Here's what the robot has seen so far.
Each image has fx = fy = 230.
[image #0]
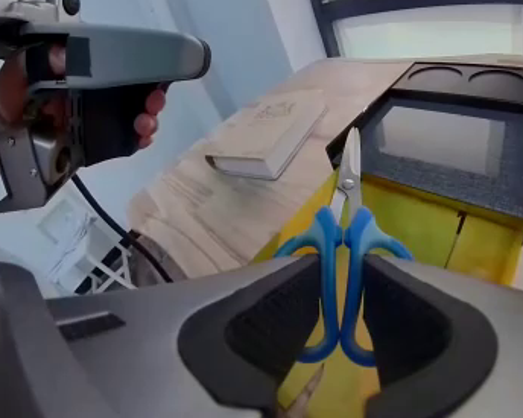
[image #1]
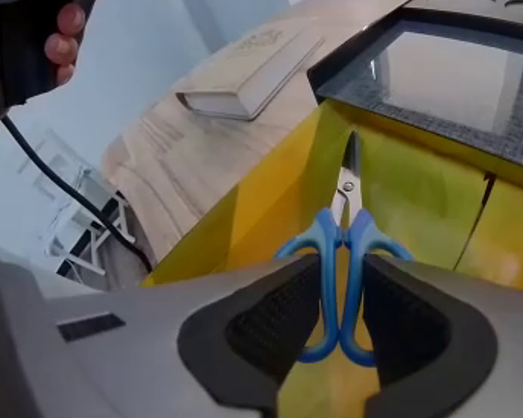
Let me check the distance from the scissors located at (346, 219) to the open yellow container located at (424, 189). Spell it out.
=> Seven centimetres
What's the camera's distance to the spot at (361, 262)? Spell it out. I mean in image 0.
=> Eleven centimetres
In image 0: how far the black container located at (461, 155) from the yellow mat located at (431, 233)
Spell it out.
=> Eight centimetres
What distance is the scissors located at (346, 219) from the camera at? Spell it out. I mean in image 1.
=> Twelve centimetres
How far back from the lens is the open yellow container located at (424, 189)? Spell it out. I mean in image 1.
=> Fourteen centimetres
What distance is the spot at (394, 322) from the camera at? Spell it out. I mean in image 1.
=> Eight centimetres
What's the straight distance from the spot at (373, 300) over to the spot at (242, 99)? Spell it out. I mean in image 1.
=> Twenty-five centimetres
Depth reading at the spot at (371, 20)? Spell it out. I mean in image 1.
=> Twenty-nine centimetres
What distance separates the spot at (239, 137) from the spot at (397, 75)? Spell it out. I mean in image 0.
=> Thirty-nine centimetres
